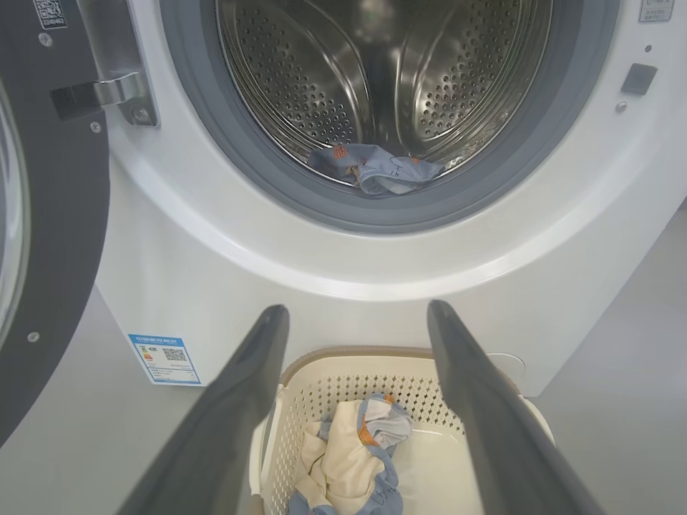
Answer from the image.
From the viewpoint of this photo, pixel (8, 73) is 19.6 cm away.
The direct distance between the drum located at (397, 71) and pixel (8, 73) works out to 50.8 cm.
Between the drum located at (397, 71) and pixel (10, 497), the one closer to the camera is pixel (10, 497).
